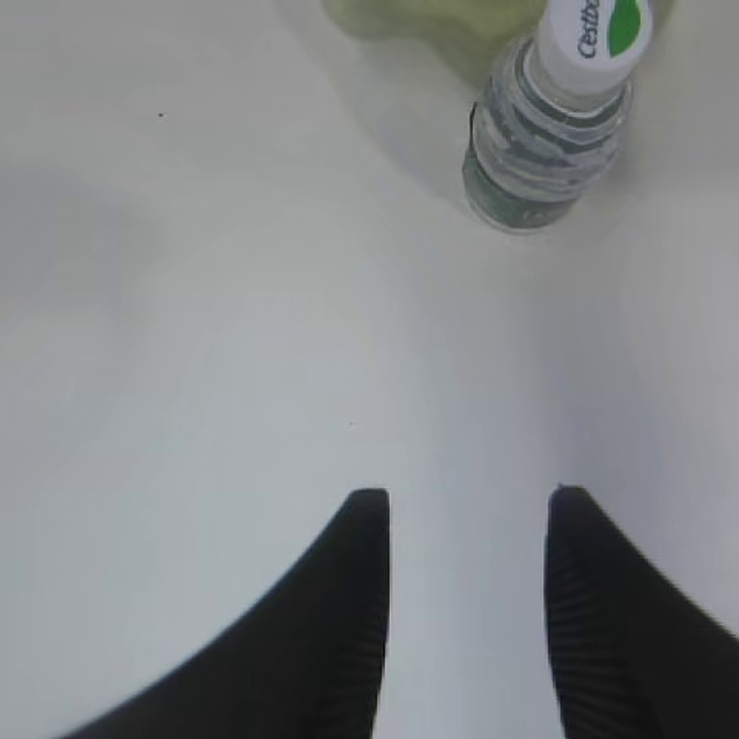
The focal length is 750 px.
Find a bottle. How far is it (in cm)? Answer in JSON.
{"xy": [550, 114], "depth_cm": 25.6}
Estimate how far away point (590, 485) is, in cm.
39.1
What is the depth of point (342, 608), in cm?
8.3
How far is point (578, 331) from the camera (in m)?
0.395
